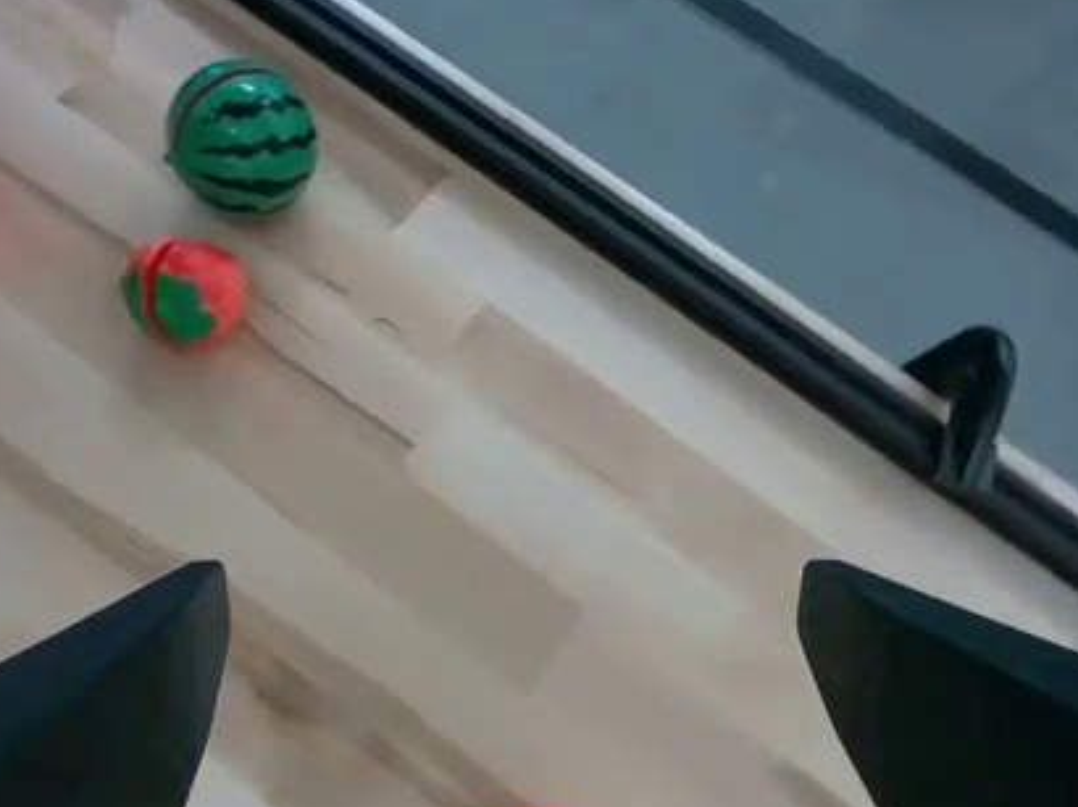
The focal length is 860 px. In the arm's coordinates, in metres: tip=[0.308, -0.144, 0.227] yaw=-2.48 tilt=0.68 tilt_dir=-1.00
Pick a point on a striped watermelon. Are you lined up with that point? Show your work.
Striped watermelon: pixel (237, 122)
Spot straight below the gripper: (445, 692)
Gap right in the picture ≈ -0.087 m
Gap up in the picture ≈ 0.215 m
Picture right, in the arm's axes = (cos(yaw), sin(yaw)) = (cos(-2.48), sin(-2.48)) = (-0.789, -0.614)
Picture up, in the arm's axes = (-sin(yaw), cos(yaw)) = (0.614, -0.789)
Move = gap right · picture right + gap up · picture up = -0.087 · (-0.789, -0.614) + 0.215 · (0.614, -0.789) = (0.201, -0.116) m
New position = tip + move = (0.308, -0.144) + (0.201, -0.116) = (0.509, -0.260) m
Length of the move = √(0.201² + (-0.116)²) = 0.232 m
Lined up (within 0.02 m)? 0.232 ≥ 0.02, so no
